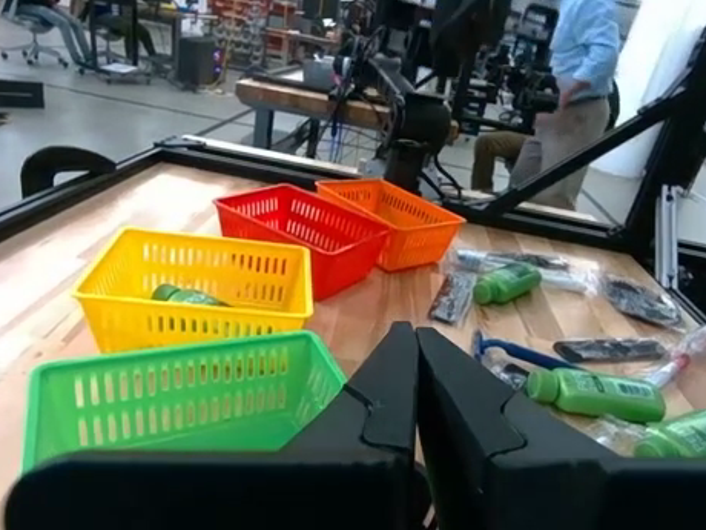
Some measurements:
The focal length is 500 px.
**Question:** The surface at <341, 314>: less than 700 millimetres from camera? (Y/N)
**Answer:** Y

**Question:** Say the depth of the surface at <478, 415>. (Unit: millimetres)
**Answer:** around 66 millimetres

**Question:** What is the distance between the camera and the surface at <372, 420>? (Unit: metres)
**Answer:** around 0.065 metres

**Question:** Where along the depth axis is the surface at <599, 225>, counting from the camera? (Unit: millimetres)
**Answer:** around 830 millimetres

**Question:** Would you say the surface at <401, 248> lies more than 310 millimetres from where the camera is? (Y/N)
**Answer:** Y

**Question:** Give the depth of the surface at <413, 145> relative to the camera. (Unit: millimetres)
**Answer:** around 720 millimetres

